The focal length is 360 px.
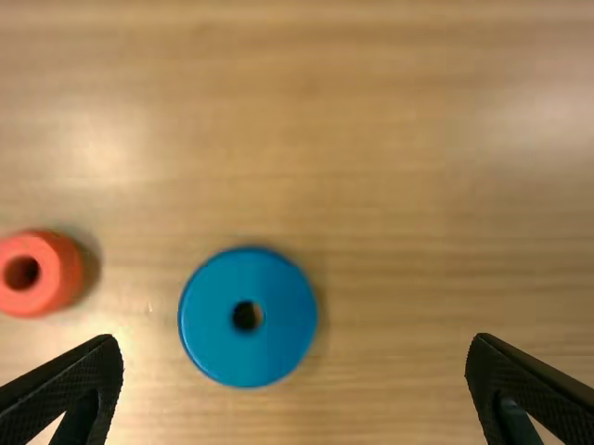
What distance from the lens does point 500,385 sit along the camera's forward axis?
0.078 meters

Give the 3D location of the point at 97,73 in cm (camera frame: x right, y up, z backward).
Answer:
(-11.1, 8.6, -20.4)

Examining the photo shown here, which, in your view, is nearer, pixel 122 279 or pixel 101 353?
pixel 101 353

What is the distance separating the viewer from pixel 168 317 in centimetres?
18.8

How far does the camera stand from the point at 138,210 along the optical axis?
7.66 inches

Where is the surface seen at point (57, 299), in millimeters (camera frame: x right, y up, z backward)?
(-112, -36, -170)

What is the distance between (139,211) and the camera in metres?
0.195

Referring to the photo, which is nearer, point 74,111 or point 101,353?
point 101,353

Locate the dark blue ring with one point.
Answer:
[248,318]

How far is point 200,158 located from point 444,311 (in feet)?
0.515

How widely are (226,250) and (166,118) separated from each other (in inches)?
3.26

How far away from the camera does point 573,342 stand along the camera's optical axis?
7.59 inches

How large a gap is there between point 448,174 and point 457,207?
0.062 feet

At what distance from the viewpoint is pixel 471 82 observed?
0.211 metres

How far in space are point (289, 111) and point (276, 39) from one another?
0.046m

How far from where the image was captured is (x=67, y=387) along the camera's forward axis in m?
0.074

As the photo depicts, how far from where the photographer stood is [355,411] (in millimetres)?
184
